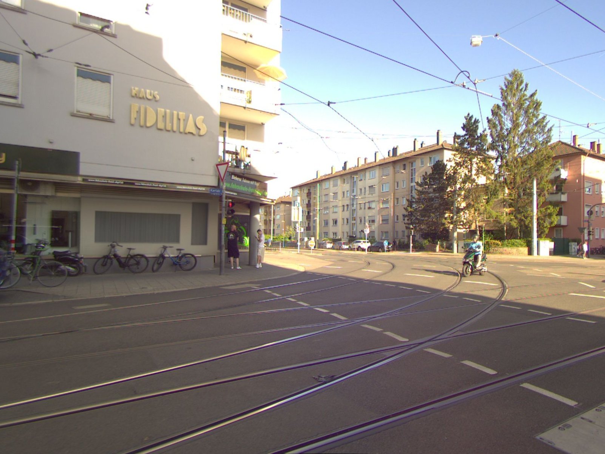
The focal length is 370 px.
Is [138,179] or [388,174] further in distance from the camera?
[388,174]

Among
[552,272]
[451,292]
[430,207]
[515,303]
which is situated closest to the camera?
[515,303]

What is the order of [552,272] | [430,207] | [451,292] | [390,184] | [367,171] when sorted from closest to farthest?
1. [451,292]
2. [552,272]
3. [430,207]
4. [390,184]
5. [367,171]

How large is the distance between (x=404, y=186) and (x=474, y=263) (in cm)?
4870

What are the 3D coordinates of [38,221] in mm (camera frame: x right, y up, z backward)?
(-9078, 174, -13547)

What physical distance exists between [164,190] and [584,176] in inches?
1955

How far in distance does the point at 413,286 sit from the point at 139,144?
10.3m

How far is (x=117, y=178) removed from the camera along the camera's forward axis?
1313cm

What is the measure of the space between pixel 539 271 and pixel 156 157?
15508 millimetres

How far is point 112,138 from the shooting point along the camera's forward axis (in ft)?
42.7

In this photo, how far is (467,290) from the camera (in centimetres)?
931

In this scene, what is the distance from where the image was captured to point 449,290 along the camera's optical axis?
948cm

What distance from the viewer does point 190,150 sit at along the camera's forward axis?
1420cm

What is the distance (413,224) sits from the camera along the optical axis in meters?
51.1

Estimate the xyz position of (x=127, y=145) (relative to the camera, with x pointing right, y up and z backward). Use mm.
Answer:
(-5951, 2669, -13244)

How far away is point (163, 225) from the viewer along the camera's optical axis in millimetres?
15235

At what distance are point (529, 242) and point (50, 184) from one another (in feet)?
139

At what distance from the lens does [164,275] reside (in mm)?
12711

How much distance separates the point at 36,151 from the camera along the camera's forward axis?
1202cm

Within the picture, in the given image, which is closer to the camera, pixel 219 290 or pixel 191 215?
pixel 219 290

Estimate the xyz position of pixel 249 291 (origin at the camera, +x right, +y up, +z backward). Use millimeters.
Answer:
(-1283, -1515, -9191)

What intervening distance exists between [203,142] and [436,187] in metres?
41.8
